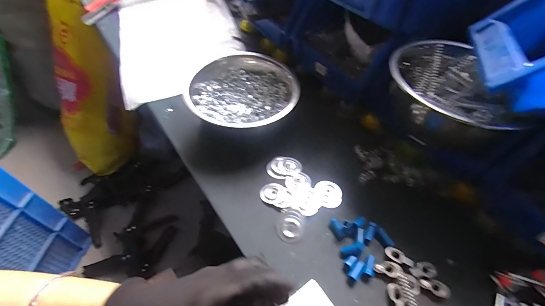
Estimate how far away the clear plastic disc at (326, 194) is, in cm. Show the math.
Edges: (314, 191), (342, 191)
True size ≈ 4.2 cm
Size in the image = 342 − 314 = 28 px
Focal length ≈ 270 px
Depth = focal length × true size / size in the image = 270 × 4.2 / 28 = 40.5 cm
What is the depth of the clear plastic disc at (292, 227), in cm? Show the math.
Edges: (290, 208), (290, 243)
True size ≈ 4.8 cm
Size in the image = 243 − 208 = 35 px
Depth = focal length × true size / size in the image = 270 × 4.8 / 35 = 37.0 cm
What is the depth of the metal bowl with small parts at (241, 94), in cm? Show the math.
Edges: (182, 93), (300, 93)
True size ≈ 20.7 cm
Size in the image = 300 − 182 = 118 px
Depth = focal length × true size / size in the image = 270 × 20.7 / 118 = 47.4 cm
